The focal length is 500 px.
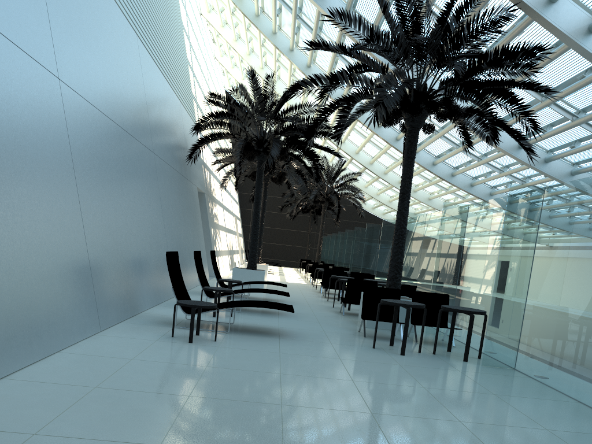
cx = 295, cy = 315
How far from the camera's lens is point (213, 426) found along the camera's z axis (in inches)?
150

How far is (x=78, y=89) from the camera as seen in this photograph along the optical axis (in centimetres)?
706

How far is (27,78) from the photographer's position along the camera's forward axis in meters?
5.53

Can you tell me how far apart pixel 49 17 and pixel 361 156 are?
22.7m

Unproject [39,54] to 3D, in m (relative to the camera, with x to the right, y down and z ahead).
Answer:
(-3.01, -3.07, 5.92)

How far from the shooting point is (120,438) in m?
3.40

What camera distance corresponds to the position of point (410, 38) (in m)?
9.59

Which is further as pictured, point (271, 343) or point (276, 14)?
point (276, 14)

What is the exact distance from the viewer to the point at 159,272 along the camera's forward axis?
10636mm

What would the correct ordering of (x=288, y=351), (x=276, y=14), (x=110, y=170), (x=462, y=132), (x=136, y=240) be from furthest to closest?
(x=276, y=14) > (x=462, y=132) > (x=136, y=240) > (x=110, y=170) > (x=288, y=351)

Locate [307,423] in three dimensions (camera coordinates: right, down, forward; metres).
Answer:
(0.09, 0.88, 4.10)

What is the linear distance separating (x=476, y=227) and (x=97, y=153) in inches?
262

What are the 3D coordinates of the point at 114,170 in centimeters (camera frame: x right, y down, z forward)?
(-299, -238, 828)

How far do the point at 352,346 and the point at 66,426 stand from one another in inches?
198

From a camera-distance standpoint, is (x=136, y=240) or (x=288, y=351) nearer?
(x=288, y=351)

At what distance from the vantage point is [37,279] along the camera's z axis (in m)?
5.24

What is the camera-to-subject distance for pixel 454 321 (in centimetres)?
829

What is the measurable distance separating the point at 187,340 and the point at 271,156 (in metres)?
8.58

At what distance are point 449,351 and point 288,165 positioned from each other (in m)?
11.9

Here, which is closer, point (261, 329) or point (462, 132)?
point (261, 329)

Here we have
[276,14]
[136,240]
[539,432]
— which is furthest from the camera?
[276,14]

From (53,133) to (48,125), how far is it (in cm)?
12

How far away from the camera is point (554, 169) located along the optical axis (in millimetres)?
15913
